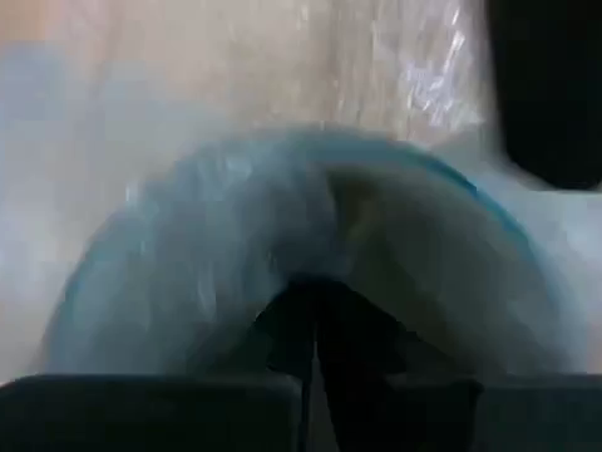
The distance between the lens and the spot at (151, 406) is three centimetres.
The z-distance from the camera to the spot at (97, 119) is fifteen centimetres.
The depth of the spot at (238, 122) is fifteen centimetres.
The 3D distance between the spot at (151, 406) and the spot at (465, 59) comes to sixteen centimetres.
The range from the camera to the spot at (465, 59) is fifteen centimetres.
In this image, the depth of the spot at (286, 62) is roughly fifteen centimetres.
